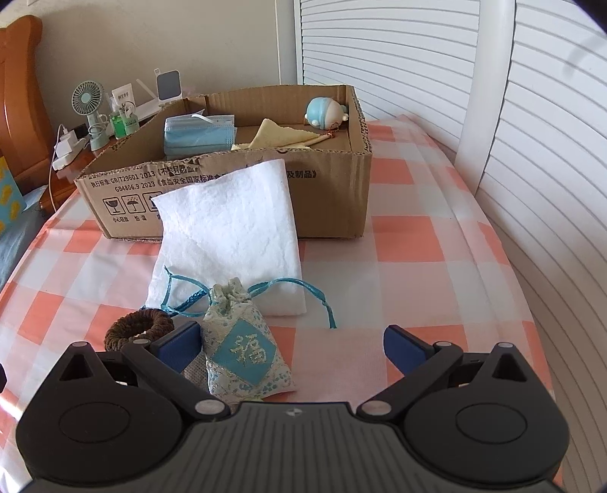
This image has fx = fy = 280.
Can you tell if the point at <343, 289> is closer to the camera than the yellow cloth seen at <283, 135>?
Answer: yep
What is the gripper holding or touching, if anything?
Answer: The gripper doesn't appear to be holding anything, though a small pouch is close to its left finger.
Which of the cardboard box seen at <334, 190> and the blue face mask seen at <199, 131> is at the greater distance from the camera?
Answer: the blue face mask
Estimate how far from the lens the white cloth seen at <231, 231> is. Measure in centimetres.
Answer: about 19.0 cm
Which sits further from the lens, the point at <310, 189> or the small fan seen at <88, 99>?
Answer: the small fan seen at <88, 99>
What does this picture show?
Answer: A black robot gripper is in front of a table with a checked cloth, on which there are a small drawstring pouch, a brown hair tie, a white cloth and an open cardboard box with a few items inside.
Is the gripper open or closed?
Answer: The gripper is open.
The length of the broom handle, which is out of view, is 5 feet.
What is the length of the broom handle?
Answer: The broom handle is 5 feet long.
